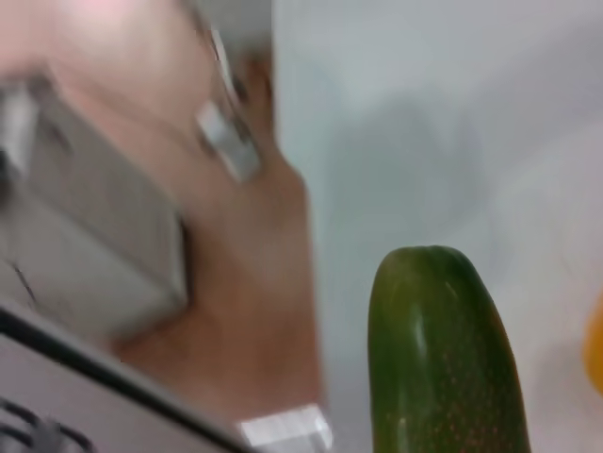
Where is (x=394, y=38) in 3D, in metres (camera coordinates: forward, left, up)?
(0.522, -0.079, 0.173)

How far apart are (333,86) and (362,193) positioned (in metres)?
0.140

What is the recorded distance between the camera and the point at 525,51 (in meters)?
0.444

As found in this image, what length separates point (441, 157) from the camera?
0.420 metres

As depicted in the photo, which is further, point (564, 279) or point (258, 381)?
point (258, 381)

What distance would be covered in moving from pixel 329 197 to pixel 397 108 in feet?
0.319

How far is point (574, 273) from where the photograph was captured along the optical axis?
328 millimetres

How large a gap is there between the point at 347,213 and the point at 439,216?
72mm

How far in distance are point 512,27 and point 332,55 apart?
16.6 cm

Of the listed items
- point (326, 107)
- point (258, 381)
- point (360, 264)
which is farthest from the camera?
point (258, 381)

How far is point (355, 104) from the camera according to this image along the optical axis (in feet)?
1.635

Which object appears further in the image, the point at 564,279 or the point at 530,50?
the point at 530,50

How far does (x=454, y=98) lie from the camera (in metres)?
0.448

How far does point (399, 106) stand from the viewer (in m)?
0.472

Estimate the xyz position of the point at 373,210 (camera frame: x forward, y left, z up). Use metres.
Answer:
(0.421, -0.049, 0.013)

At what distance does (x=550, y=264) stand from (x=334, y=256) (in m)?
0.144

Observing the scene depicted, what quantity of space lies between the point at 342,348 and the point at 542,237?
0.142 m

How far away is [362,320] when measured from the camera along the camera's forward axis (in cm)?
37.4

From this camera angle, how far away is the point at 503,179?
1.263 feet

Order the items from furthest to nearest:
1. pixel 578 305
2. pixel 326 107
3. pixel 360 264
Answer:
pixel 326 107 > pixel 360 264 > pixel 578 305

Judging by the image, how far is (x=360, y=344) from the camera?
14.34 inches

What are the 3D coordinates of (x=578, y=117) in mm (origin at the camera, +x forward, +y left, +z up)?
(386, -181, 74)

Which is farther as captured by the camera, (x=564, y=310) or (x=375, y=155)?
(x=375, y=155)
